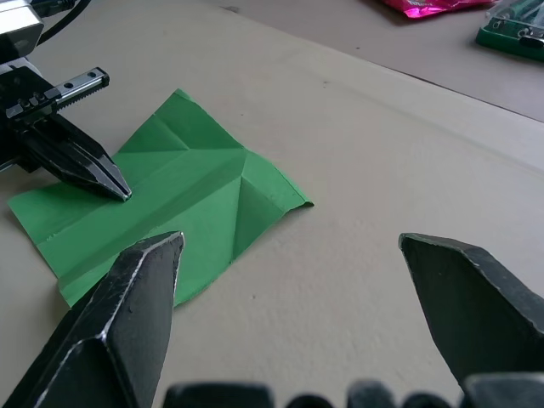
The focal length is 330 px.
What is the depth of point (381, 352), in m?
0.145
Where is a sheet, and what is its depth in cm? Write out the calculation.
Pixel: (195, 183)
Edge pixels: (57, 277), (250, 150)
Apparent size = √((250 − 57)² + (277 − 150)²) = 231 px
Actual size ≈ 14.4 cm
Distance from the camera = focal length × actual size / apparent size = 330 × 14.4 / 231 = 20.6 cm
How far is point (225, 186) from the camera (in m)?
0.209
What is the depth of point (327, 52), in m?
0.332
